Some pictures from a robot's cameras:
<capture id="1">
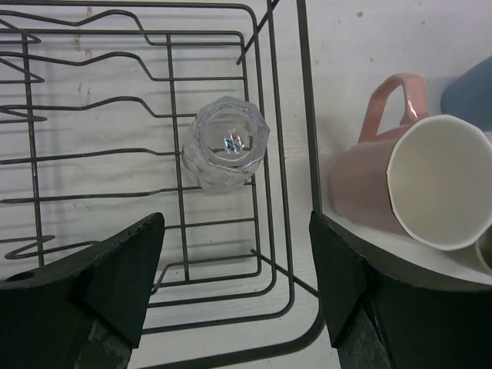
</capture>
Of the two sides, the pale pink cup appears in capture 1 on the right.
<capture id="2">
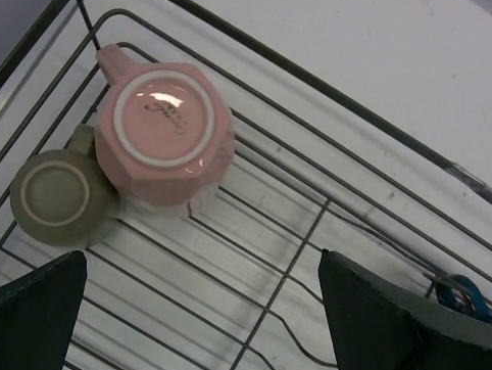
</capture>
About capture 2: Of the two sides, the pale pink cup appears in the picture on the left.
